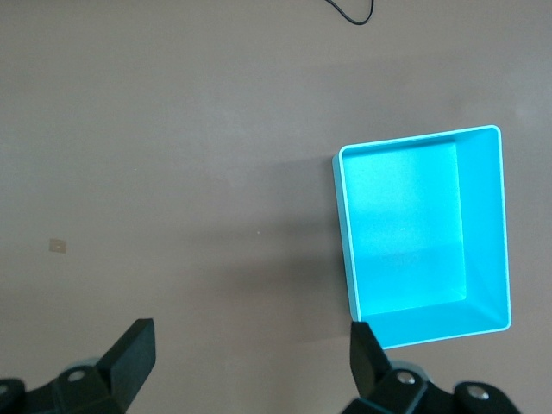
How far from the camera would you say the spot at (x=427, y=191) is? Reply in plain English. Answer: Measured from the camera, the spot at (x=427, y=191) is 594 millimetres away.
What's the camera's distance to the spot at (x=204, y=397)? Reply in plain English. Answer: The z-distance from the camera to the spot at (x=204, y=397) is 622 millimetres.
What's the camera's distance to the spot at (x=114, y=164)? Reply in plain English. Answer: The z-distance from the camera to the spot at (x=114, y=164) is 572 millimetres.
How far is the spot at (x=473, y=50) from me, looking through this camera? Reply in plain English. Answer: Measured from the camera, the spot at (x=473, y=50) is 572 millimetres away.
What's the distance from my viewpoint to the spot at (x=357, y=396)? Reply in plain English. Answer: In camera coordinates, the spot at (x=357, y=396) has a depth of 631 millimetres.
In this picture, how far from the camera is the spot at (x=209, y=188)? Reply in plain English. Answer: Looking through the camera, the spot at (x=209, y=188) is about 582 millimetres away.
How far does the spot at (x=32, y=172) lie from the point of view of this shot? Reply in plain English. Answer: The distance from the camera to the spot at (x=32, y=172) is 569 millimetres.
